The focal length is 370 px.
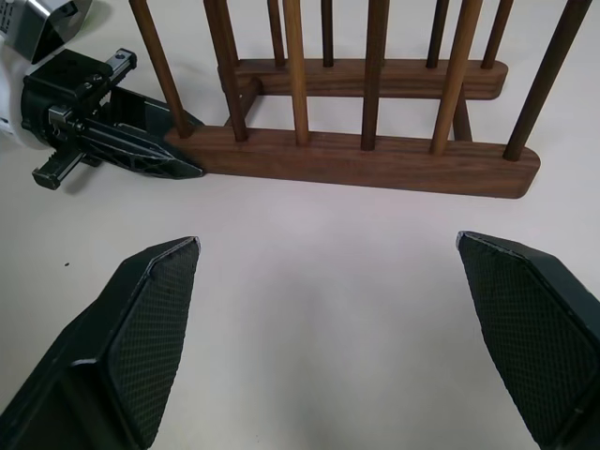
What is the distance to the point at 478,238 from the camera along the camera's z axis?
0.09 metres

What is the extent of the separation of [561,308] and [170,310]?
0.248ft

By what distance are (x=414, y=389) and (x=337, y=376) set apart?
3.0cm

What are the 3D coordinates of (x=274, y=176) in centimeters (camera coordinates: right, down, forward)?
(-1.3, -3.1, 23.6)

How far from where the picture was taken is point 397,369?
146 millimetres

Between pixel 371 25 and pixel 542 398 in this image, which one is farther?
pixel 371 25

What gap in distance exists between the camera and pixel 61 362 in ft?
0.18

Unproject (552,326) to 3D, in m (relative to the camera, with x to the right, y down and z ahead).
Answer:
(0.046, 0.018, 0.065)

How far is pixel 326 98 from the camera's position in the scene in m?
0.29

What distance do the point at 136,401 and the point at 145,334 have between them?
0.01 meters

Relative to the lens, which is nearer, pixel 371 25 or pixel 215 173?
pixel 371 25

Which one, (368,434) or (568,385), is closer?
(568,385)

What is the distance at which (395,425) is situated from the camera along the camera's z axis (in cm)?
13.3

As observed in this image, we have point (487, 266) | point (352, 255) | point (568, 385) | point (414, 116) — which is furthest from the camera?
point (414, 116)

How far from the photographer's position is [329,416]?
142mm

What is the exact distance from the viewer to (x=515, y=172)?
19.0 cm

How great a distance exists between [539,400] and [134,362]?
7.4 cm

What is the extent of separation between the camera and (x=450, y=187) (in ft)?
0.67

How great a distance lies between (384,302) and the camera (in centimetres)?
16.7

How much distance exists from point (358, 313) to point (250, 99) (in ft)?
0.63

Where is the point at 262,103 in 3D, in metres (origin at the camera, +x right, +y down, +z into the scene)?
(-0.026, -0.098, 0.299)

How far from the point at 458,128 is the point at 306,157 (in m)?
0.10

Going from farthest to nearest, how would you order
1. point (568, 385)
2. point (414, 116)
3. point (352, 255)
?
point (414, 116) > point (352, 255) > point (568, 385)
